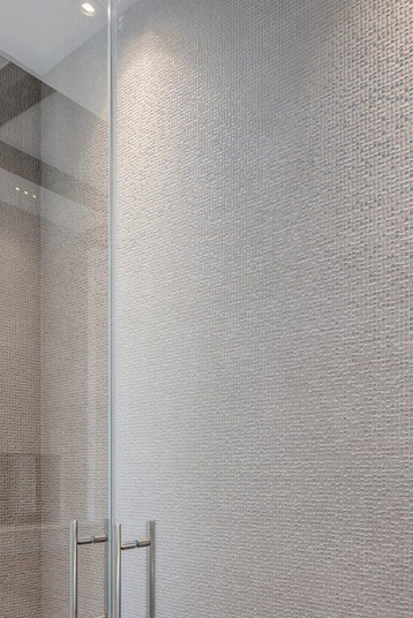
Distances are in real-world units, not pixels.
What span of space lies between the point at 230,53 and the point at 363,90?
0.31 m

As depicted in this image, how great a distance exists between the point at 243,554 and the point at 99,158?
96cm

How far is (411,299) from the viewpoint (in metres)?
1.33

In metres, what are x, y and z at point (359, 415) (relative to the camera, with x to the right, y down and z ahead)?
(0.31, 0.22, 1.30)

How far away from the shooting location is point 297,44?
145 cm

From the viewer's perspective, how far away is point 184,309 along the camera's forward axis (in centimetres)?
144

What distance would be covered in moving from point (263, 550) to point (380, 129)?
2.99 feet

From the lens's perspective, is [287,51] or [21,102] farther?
[21,102]

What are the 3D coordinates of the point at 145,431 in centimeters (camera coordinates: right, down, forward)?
(-13, 27, 143)

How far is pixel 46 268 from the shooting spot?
5.54ft

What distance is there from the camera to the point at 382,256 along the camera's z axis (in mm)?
1363

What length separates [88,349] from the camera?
1537mm

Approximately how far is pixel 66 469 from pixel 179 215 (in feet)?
2.18

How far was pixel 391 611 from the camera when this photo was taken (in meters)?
1.28

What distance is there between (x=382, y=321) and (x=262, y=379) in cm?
28

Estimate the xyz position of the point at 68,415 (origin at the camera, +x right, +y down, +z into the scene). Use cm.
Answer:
(-33, 26, 157)

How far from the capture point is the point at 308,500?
4.30 ft

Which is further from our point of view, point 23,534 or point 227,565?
point 23,534

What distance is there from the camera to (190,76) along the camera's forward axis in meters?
1.54

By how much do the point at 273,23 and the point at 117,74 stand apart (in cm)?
38
